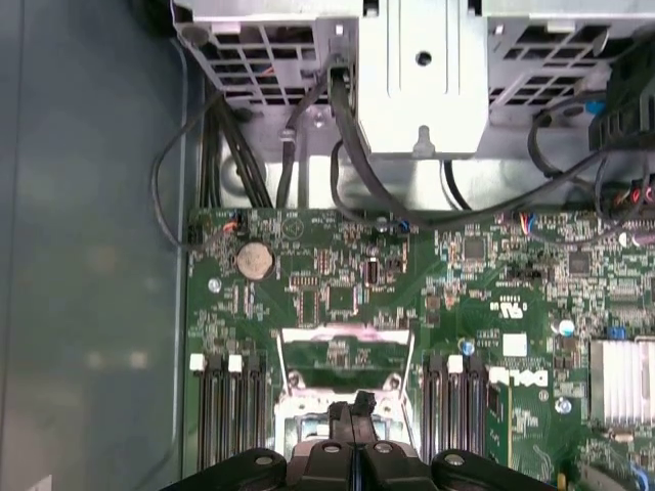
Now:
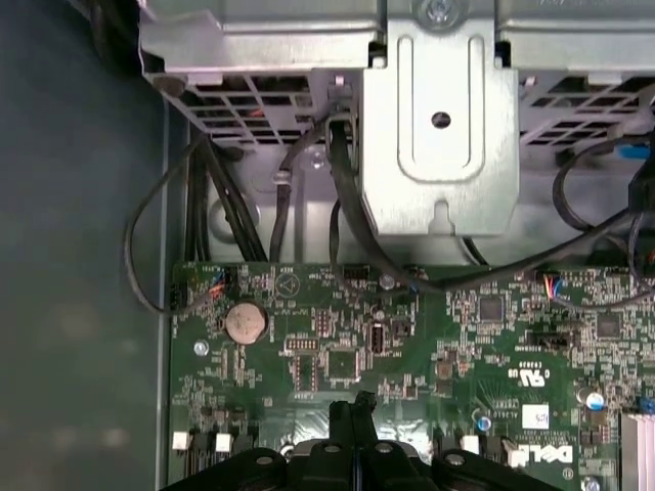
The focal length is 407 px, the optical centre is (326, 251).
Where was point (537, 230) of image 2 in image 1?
[515, 181]
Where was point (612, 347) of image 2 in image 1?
[582, 282]
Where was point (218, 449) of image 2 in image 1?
[230, 370]
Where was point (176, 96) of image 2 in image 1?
[199, 48]
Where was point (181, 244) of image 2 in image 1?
[196, 196]
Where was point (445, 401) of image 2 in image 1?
[434, 331]
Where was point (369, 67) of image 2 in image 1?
[364, 16]
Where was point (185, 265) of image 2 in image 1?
[201, 211]
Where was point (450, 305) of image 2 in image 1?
[438, 245]
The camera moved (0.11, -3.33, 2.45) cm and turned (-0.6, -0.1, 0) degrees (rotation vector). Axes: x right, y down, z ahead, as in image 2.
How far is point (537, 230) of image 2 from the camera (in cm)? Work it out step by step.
In image 1: (515, 181)
Lens distortion: small
With the camera's turn undone = (515, 181) rotated by (0.6, 0.1, 0) degrees = (516, 177)
Parallax in y = 177 - 230 = -53 px
Pixels from centre = 177 - 251 = -74 px
Depth = (focal length * move down - pixels from centre * move ahead) / parallax = (407 * (-3.33) - (-74) * 2.45) / (-53) = (-1355.31 - (-181.3)) / (-53) = -1174.01 / (-53) = 22.2 cm
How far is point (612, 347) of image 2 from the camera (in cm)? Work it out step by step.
In image 1: (582, 282)
Lens distortion: small
With the camera's turn undone = (582, 282) rotated by (0.6, 0.1, 0) degrees = (583, 278)
Parallax in y = 278 - 347 = -69 px
Pixels from centre = 278 - 251 = 27 px
Depth = (focal length * move down - pixels from centre * move ahead) / parallax = (407 * (-3.33) - 27 * 2.45) / (-69) = (-1355.31 - 66.15) / (-69) = -1421.46 / (-69) = 20.6 cm
